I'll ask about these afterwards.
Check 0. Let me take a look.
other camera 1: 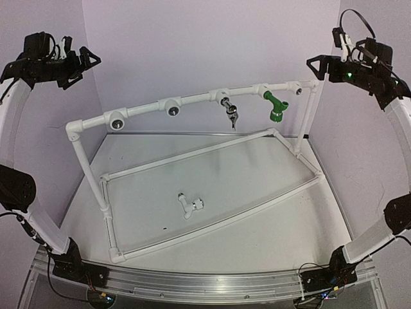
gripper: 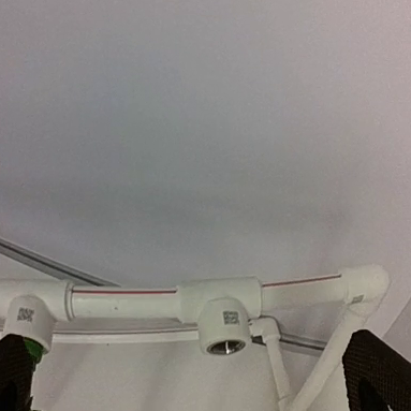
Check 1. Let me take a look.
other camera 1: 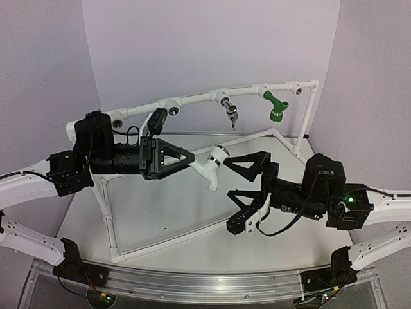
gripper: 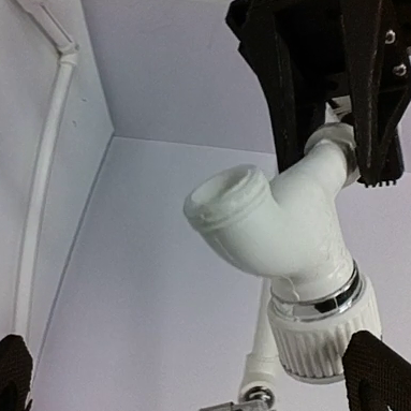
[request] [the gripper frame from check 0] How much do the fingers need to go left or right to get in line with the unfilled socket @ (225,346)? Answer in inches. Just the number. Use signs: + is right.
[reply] +0.9
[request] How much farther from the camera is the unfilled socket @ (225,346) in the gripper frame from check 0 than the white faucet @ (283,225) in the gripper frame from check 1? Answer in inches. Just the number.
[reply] 6.1
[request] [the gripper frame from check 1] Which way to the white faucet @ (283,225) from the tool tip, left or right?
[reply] right
